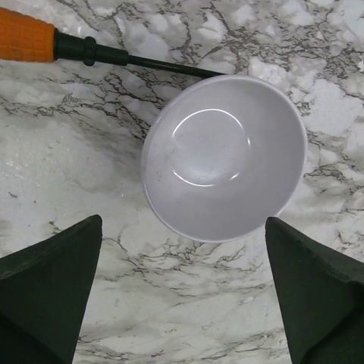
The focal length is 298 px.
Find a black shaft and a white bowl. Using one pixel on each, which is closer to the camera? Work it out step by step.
Black shaft: pixel (167, 66), depth ≈ 19.8 cm
White bowl: pixel (224, 155), depth ≈ 23.5 cm
Depths: 19.8 < 23.5
Closer to the camera: black shaft
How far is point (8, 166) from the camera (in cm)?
20.2
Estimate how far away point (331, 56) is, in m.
0.232
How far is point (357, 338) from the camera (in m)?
0.066
